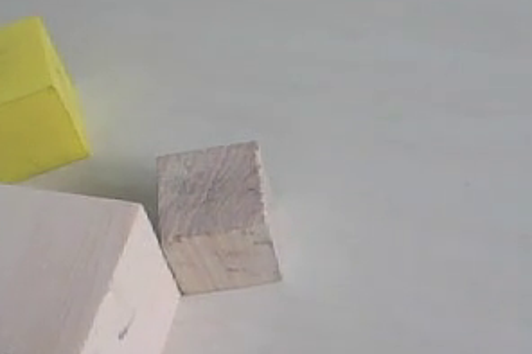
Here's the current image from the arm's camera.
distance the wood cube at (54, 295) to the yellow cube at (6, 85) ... 5.9 inches
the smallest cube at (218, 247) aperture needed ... 2.0 inches
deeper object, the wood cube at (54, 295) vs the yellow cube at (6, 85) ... The yellow cube
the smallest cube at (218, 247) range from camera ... 16.0 inches
